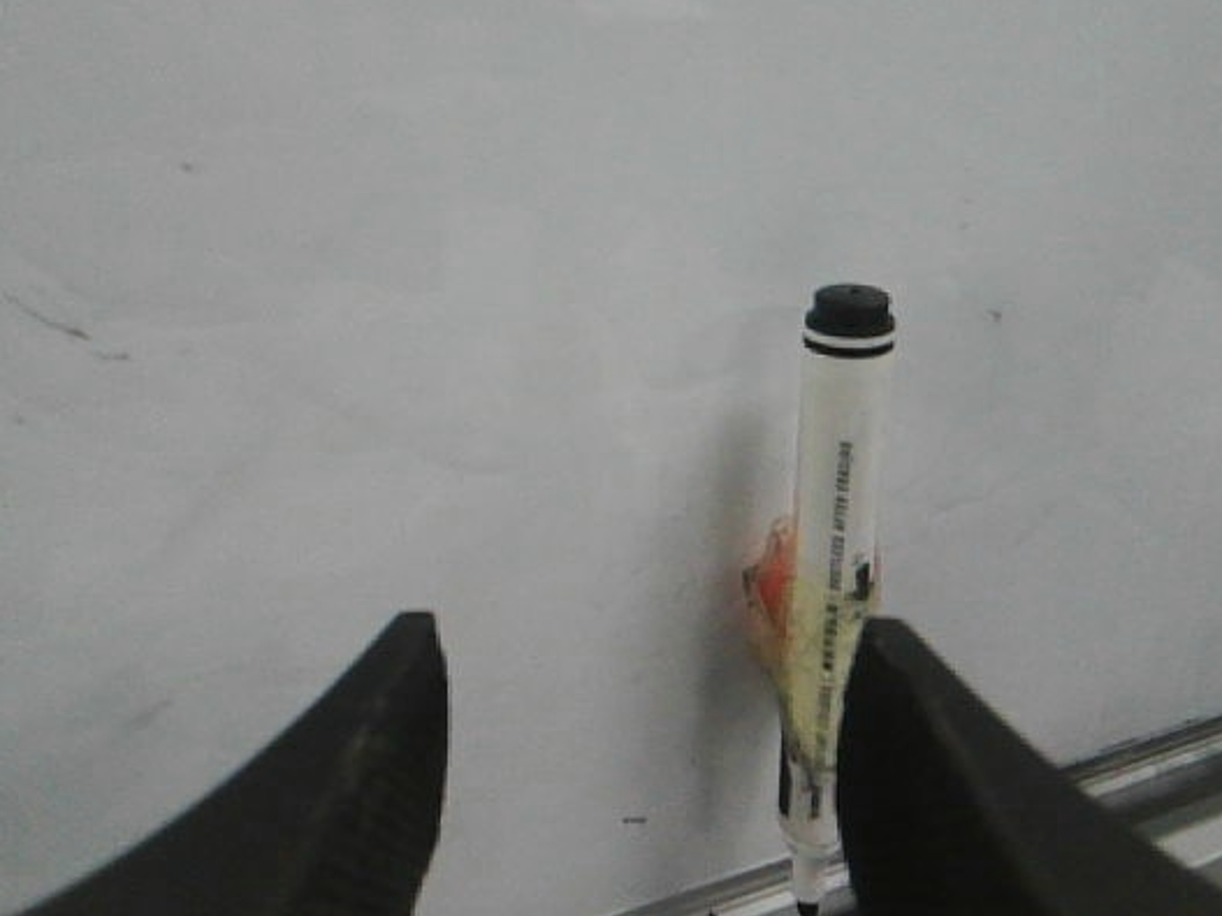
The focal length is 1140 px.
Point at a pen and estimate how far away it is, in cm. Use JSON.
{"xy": [840, 532], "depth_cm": 19.6}
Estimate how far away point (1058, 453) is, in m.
0.228
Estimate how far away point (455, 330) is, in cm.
16.5
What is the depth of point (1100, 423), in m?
0.230
